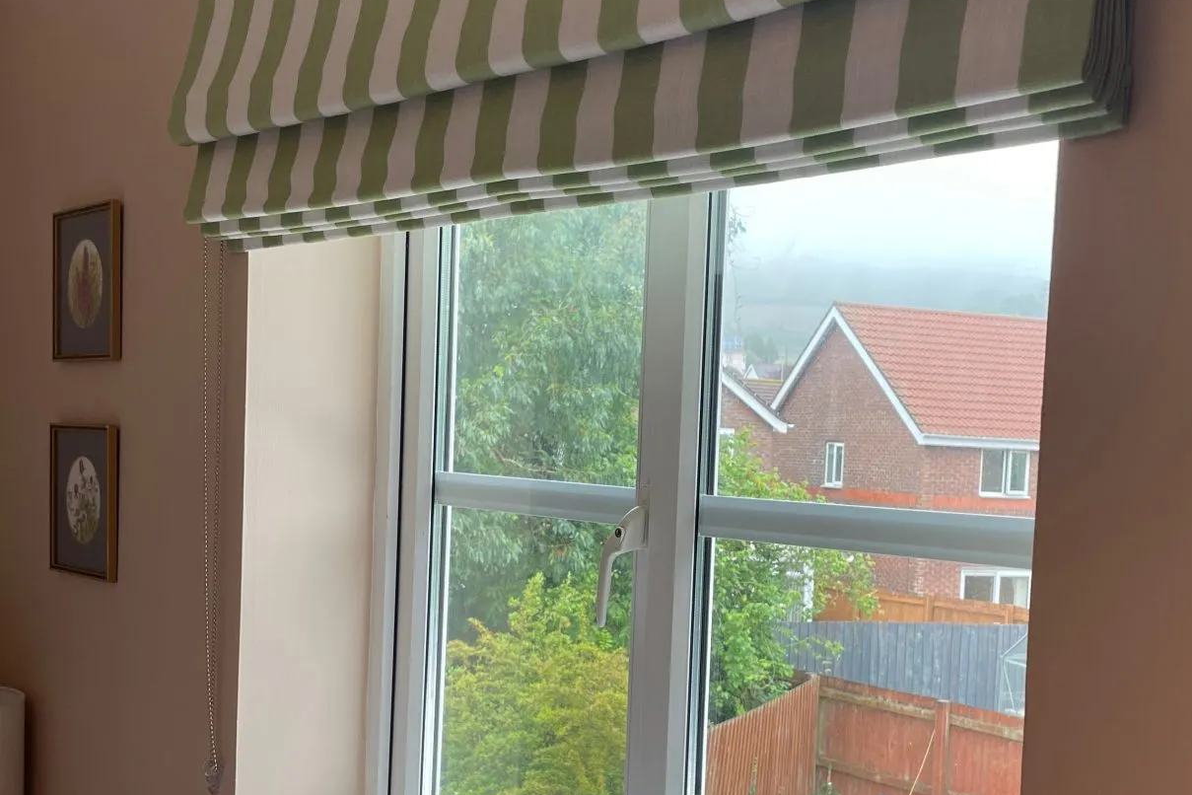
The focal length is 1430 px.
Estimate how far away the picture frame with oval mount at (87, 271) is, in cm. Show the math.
Edges: (88, 205), (87, 360)
Actual size: about 23.9 cm
Size in pixels = sqrt((88 - 87)^2 + (360 - 205)^2) = 155 px
Distance from the camera = focal length * actual size / size in pixels = 1430 * 23.9 / 155 = 220.5 cm
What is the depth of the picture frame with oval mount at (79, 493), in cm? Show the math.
Edges: (83, 424), (83, 577)
Actual size: about 23.8 cm
Size in pixels = 577 - 424 = 153 px
Distance from the camera = focal length * actual size / size in pixels = 1430 * 23.8 / 153 = 222.4 cm
